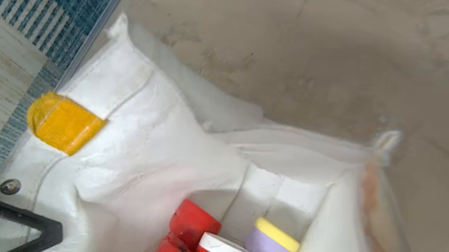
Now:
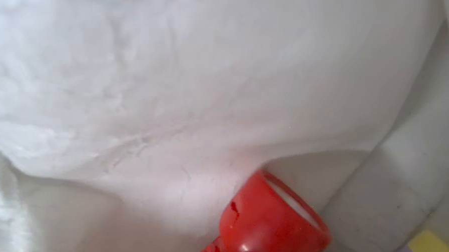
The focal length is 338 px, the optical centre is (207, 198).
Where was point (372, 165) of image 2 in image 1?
[239, 197]
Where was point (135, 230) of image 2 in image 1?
[125, 234]
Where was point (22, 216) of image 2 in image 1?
[83, 216]
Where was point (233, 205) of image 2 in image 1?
[175, 214]
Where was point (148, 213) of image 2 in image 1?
[132, 224]
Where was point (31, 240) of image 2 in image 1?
[85, 227]
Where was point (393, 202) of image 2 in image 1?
[250, 211]
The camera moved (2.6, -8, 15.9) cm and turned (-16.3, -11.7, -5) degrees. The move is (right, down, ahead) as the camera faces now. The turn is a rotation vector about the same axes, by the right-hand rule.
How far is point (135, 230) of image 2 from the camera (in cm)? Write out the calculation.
Match in image 1: (125, 234)
Lens distortion: small
With the camera's turn undone = (125, 234) rotated by (16.3, 11.7, 5) degrees = (197, 133)
Shift in y = 133 - 230 = -97 px
Pixels from centre = 133 - 198 = -65 px
Depth = (focal length * move down - pixels from centre * move ahead) / shift = (338 * (-8) - (-65) * 15.9) / (-97) = (-2704 - (-1033.5)) / (-97) = -1670.5 / (-97) = 17.2 cm
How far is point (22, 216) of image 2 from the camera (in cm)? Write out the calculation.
Match in image 1: (83, 216)
Lens distortion: small
With the camera's turn undone = (83, 216) rotated by (16.3, 11.7, 5) degrees = (158, 112)
Shift in x = 158 - 22 = 136 px
Pixels from centre = 158 - 207 = -49 px
Depth = (focal length * move right - pixels from centre * move ahead) / shift = (338 * 2.6 - (-49) * 15.9) / 136 = (878.8 - (-779.1)) / 136 = 1657.9 / 136 = 12.2 cm
